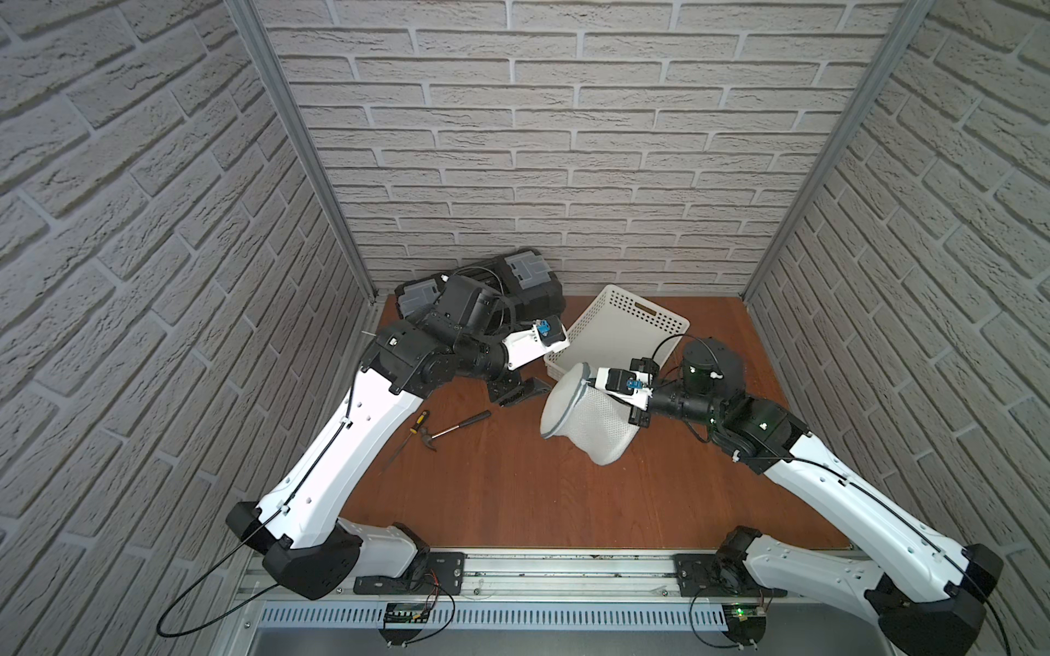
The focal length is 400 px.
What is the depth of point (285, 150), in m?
0.857
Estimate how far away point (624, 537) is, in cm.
80.5
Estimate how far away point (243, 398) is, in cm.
73.3
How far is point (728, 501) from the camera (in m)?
0.849
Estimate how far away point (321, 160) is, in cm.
93.7
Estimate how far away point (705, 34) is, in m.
0.746
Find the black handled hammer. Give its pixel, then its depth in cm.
(426, 436), 92.5 cm
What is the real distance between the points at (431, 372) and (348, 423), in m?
0.096
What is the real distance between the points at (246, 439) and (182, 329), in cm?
25.0
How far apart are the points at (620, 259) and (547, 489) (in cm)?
67.8
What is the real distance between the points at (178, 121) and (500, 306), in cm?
64.1
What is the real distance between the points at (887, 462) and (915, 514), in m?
0.094
